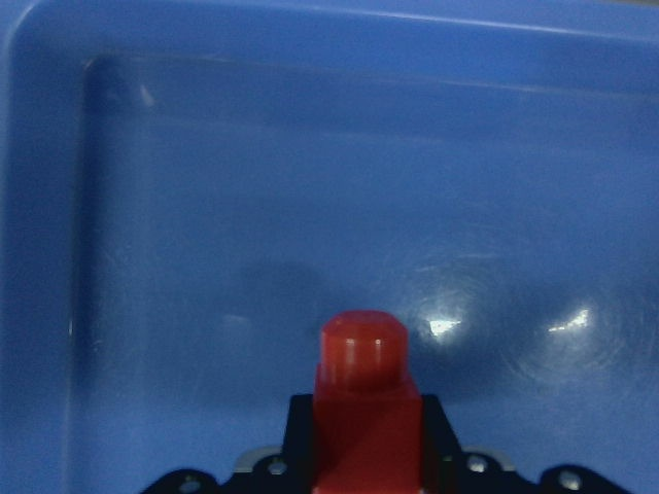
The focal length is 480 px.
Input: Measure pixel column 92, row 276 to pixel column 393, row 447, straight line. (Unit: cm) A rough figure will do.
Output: Roughly 14 cm.
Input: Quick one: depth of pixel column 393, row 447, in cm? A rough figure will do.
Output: Roughly 14 cm.
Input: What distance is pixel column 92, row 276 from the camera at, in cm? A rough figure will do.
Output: Roughly 19 cm.
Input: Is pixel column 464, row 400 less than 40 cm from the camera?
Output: Yes.
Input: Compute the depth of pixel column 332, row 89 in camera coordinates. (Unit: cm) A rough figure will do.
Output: Roughly 20 cm.
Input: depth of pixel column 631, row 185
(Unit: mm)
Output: Roughly 208 mm.
